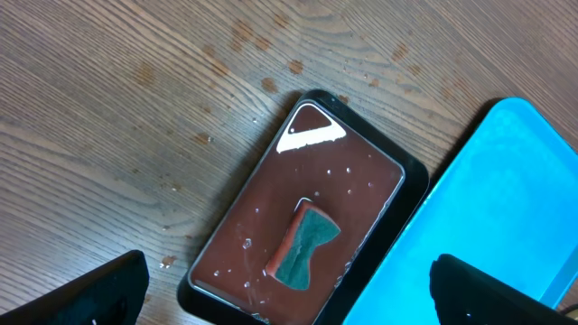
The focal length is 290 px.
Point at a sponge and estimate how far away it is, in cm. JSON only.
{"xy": [313, 229], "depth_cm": 34.7}
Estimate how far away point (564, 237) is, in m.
0.455
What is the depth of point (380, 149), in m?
0.365
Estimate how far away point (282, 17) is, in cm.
32.5
